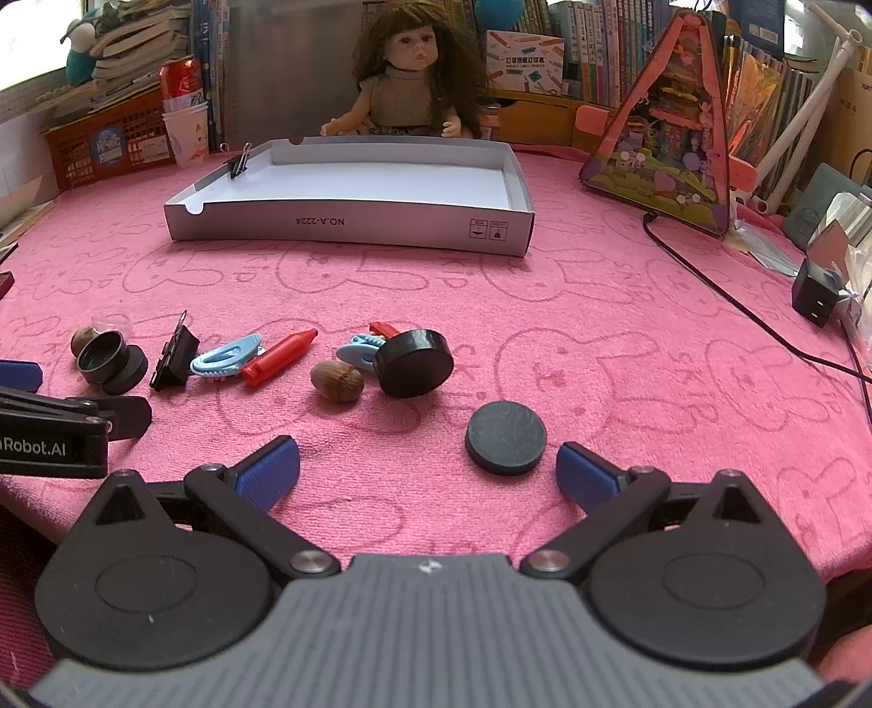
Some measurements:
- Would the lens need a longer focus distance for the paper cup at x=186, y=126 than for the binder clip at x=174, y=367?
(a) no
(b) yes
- b
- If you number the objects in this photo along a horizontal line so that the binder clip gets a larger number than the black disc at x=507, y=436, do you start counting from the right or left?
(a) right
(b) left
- a
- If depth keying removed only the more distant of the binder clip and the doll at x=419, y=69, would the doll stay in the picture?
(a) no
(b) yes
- a
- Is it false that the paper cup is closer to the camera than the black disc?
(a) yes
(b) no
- a
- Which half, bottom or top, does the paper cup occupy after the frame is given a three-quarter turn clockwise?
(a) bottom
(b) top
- a
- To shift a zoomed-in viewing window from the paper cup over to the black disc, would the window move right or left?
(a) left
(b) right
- b
